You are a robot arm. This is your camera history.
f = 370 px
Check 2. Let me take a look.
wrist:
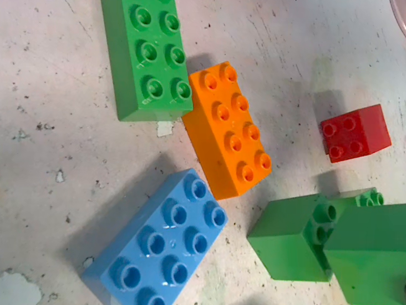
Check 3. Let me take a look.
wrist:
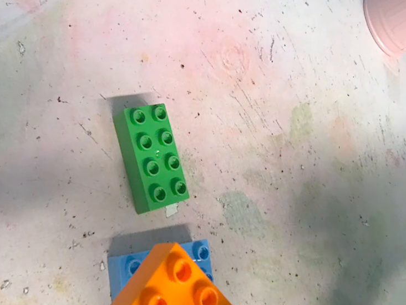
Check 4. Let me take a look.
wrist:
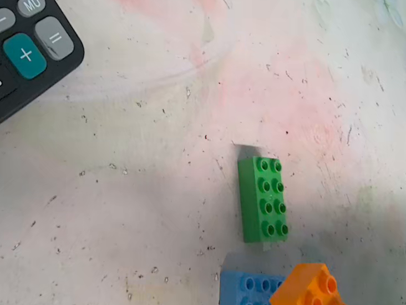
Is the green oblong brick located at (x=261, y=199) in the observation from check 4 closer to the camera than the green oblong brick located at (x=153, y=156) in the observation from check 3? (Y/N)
N
